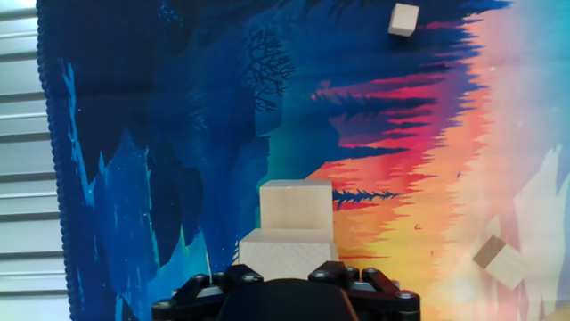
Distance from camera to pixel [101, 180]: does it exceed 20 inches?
No
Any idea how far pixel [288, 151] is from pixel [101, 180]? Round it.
Best guess: 7 inches.
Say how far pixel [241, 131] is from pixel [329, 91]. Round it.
About 4 inches apart.
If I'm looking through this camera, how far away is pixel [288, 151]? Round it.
I'd estimate 15 inches.
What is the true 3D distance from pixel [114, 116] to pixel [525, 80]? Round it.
Best guess: 15 inches.
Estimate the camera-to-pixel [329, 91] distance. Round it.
The depth is 15 inches.
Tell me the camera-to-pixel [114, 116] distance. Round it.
Around 16 inches.
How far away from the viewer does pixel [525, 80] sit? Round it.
Its depth is about 14 inches.
